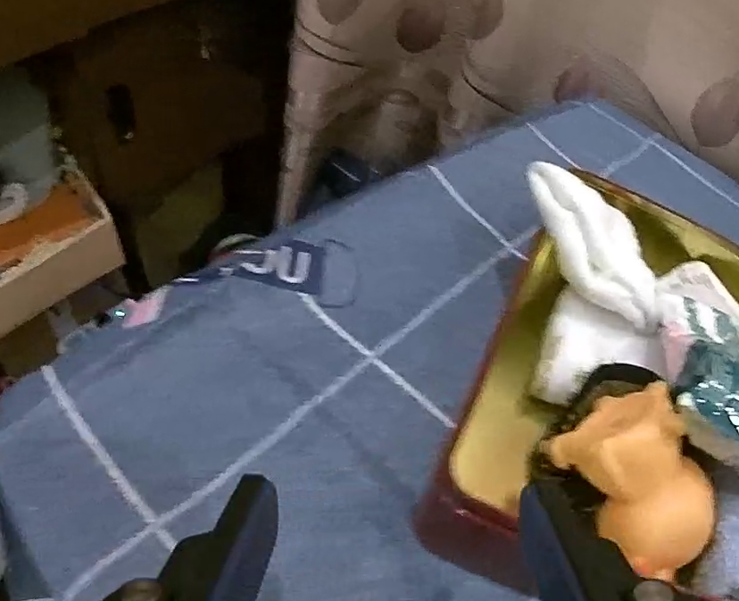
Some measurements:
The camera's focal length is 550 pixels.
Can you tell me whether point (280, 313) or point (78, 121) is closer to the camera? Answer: point (280, 313)
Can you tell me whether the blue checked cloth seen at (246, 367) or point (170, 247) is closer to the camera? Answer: the blue checked cloth seen at (246, 367)
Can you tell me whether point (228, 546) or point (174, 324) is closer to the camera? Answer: point (228, 546)
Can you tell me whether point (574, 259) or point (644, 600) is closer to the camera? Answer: point (644, 600)
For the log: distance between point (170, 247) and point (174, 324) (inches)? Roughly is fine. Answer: about 30 inches
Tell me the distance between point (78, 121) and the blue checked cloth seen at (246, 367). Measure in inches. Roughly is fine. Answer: about 24 inches
